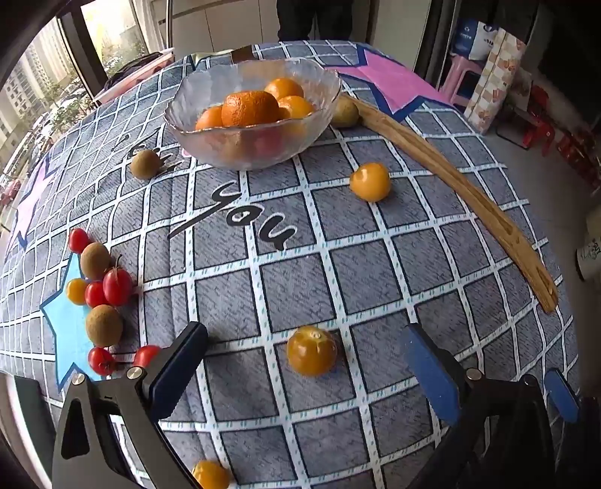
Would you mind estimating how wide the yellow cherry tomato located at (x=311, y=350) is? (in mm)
~22 mm
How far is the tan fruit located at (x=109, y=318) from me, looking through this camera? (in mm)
~96 mm
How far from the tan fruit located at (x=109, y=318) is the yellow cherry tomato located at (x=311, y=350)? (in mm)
~116 mm
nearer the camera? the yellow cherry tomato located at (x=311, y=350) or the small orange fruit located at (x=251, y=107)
The yellow cherry tomato
